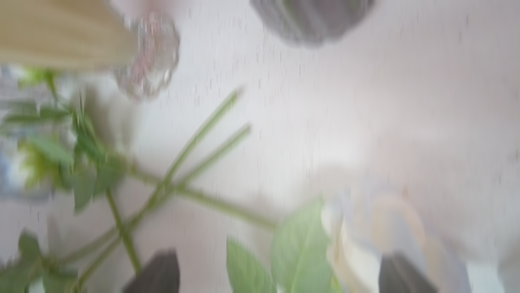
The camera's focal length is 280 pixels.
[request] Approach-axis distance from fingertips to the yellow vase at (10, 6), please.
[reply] The yellow vase at (10, 6) is 0.129 metres ahead.
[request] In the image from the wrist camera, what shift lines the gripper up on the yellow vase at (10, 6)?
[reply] Slide 0.184 metres left and 0.064 metres up.
